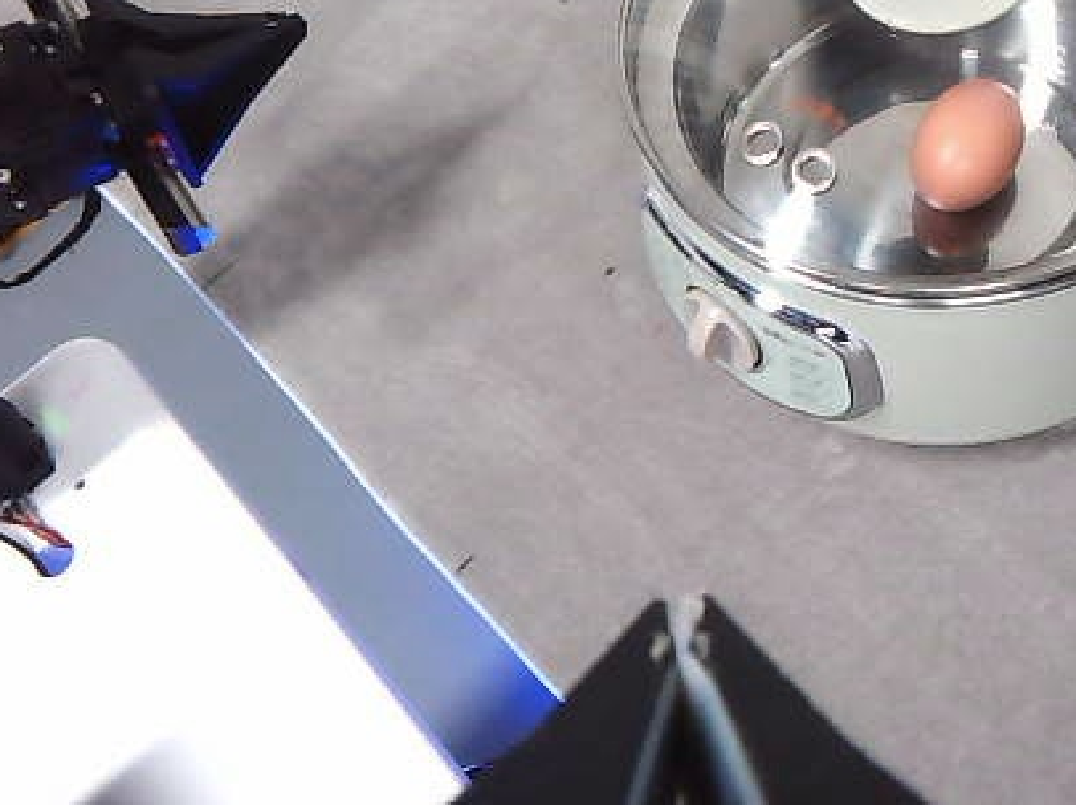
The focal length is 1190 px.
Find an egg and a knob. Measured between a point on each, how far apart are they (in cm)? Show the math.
Egg: at (971, 131), depth ≈ 47.9 cm
Knob: at (719, 337), depth ≈ 45.4 cm
Offset in the image plane ≈ 13.2 cm
Depth offset = 47.9 − 45.4 = 2.5 cm
Total distance = √(offset in the image plane² + depth offset²) = √(13.2² + 2.5²) = 13.4 cm
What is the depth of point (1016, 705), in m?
0.47
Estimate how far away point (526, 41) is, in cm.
65.9
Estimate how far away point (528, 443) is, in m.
0.55
